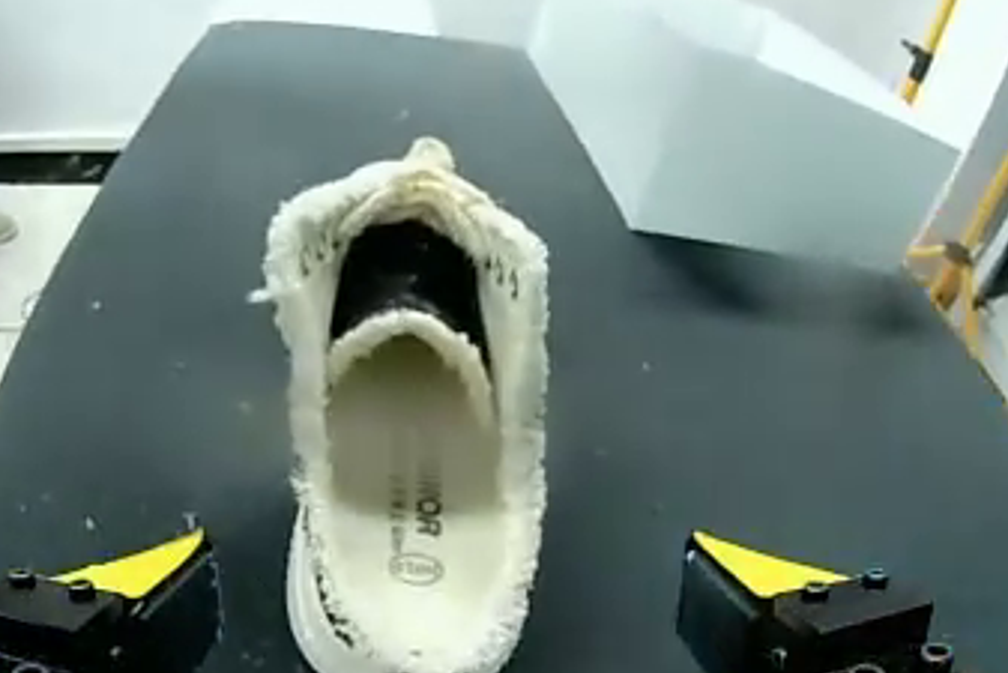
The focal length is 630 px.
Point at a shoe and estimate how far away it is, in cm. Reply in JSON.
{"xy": [402, 276], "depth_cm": 23.3}
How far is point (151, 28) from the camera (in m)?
1.38
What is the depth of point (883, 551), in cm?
25.2
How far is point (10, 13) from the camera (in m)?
1.26
